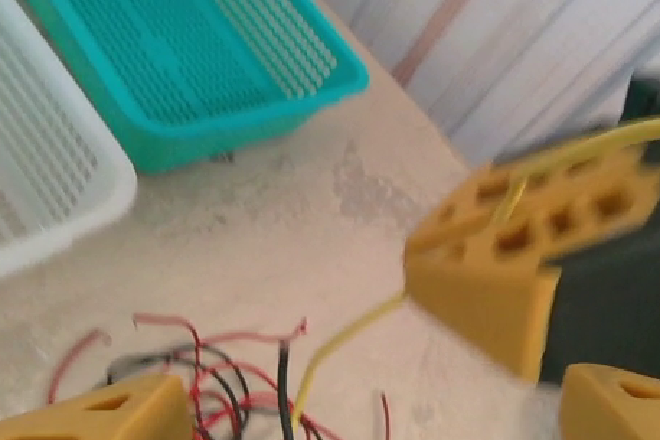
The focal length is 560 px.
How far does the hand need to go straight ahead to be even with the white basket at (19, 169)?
The white basket is 12.7 inches ahead.
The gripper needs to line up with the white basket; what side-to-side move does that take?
Best guess: 10.7 inches left.
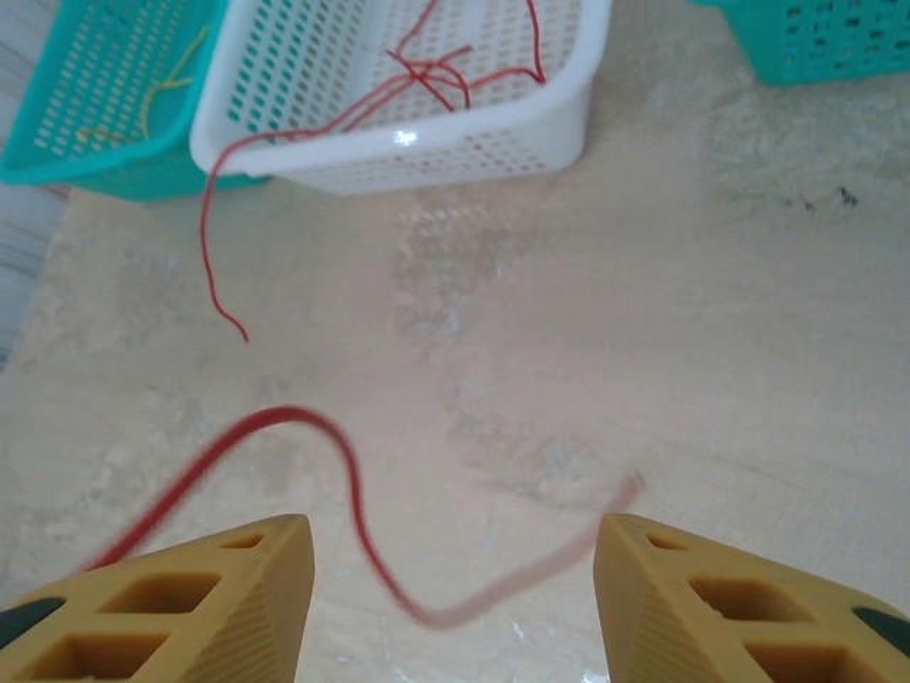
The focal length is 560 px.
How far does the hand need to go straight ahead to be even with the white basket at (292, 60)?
The white basket is 15.1 inches ahead.
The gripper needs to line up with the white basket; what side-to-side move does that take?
Best guess: 4.8 inches left.
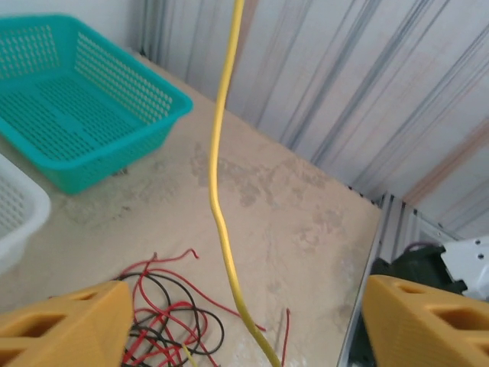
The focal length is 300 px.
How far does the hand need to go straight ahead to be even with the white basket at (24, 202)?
The white basket is 8.2 inches ahead.
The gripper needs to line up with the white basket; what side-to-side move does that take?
Best guess: 9.4 inches left.
